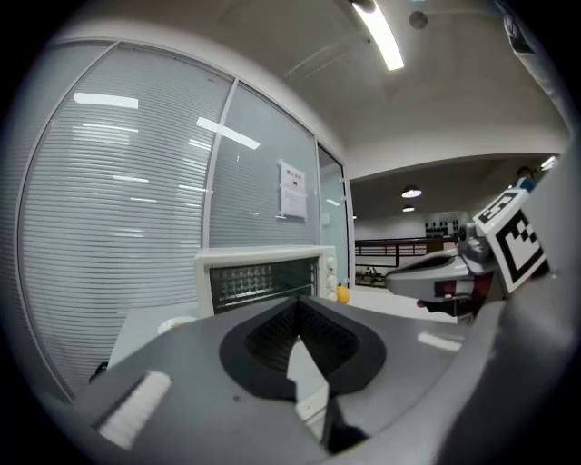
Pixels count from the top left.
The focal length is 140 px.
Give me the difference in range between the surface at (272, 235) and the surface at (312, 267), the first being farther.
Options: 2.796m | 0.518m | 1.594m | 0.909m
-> 0.518m
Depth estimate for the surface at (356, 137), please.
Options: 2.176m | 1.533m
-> 2.176m
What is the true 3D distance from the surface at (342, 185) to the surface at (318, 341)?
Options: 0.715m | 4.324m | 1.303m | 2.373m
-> 2.373m
